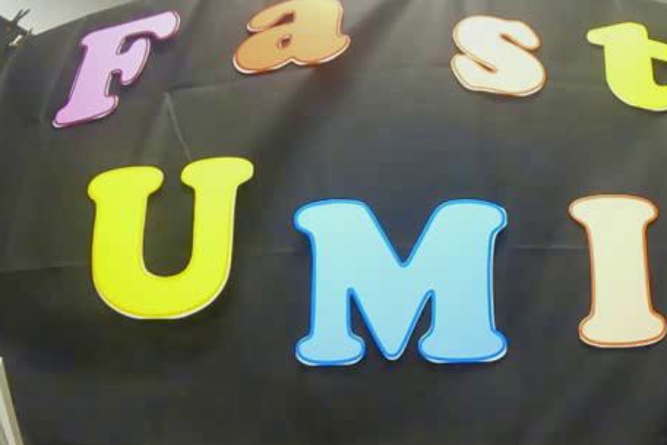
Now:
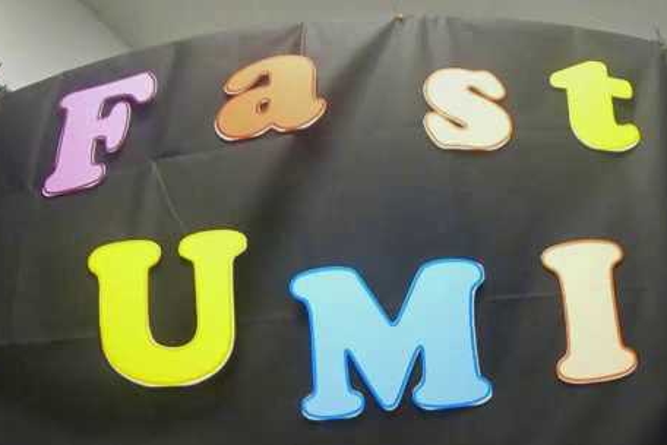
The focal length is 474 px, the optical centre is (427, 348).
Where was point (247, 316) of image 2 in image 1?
[247, 249]
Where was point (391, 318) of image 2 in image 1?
[401, 258]
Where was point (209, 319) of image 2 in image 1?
[206, 248]
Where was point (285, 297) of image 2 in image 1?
[289, 230]
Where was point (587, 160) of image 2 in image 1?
[623, 116]
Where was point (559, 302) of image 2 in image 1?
[586, 257]
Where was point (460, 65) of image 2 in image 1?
[493, 14]
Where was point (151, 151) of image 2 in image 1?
[166, 84]
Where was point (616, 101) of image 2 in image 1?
[656, 63]
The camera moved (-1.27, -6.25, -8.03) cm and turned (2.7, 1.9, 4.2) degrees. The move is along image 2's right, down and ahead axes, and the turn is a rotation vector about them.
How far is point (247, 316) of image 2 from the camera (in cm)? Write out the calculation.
Match in image 1: (247, 249)
Lens distortion: too large to triangulate
Depth ≈ 82.4 cm
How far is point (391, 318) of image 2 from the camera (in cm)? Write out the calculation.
Match in image 1: (401, 258)
Lens distortion: too large to triangulate
Depth ≈ 85.3 cm
